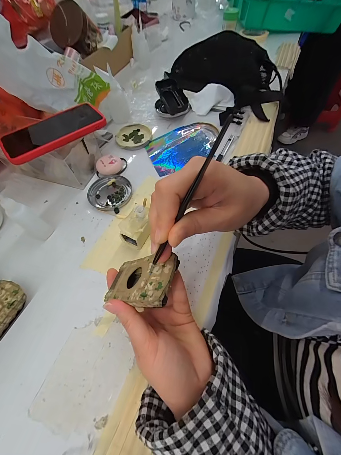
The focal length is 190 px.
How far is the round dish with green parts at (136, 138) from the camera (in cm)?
43.5
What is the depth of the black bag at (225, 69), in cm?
49.3
